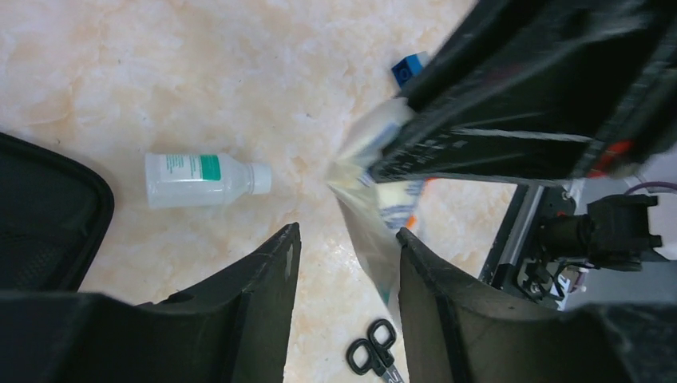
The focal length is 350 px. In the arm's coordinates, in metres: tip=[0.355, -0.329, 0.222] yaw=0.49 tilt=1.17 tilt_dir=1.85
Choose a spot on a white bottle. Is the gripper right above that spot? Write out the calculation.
White bottle: at (191, 179)
Where the gripper would land: (344, 236)
Gap right in the image ≈ -0.062 m
Gap up in the image ≈ 0.058 m
Image right, in the arm's axes = (cos(yaw), sin(yaw)) = (cos(0.49), sin(0.49)) = (0.882, 0.471)
Image up, in the arm's axes = (-sin(yaw), cos(yaw)) = (-0.471, 0.882)
Move = gap right × image right + gap up × image up = -0.062 × (0.882, 0.471) + 0.058 × (-0.471, 0.882) = (-0.082, 0.022) m
New position = tip + move = (0.355, -0.329) + (-0.082, 0.022) = (0.273, -0.307) m
Distance to move = √((-0.082)² + 0.022²) = 0.085 m
Lined up (within 0.02 m)? 0.085 ≥ 0.02, so no
